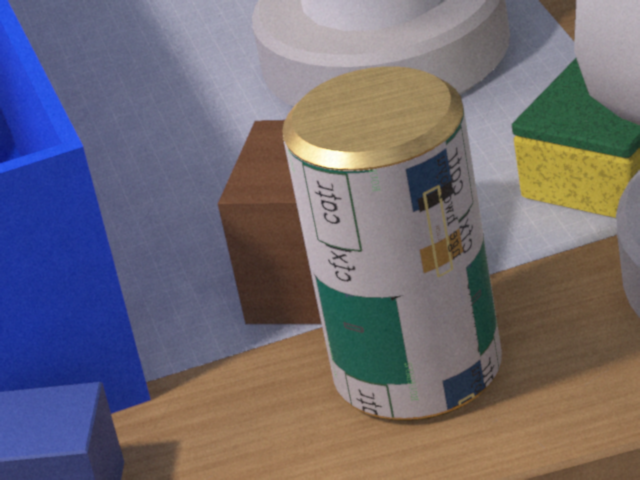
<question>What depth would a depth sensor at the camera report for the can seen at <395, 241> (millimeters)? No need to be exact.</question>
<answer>816</answer>
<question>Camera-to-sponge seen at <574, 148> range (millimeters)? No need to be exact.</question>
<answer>945</answer>
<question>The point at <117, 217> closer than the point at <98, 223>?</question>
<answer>No</answer>
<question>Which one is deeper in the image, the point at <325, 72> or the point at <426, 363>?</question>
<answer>point at <325, 72></answer>
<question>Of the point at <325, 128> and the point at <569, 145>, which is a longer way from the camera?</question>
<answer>point at <569, 145></answer>
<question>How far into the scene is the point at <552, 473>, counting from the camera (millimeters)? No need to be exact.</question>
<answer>834</answer>
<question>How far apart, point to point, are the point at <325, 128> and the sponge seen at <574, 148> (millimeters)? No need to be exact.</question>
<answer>164</answer>
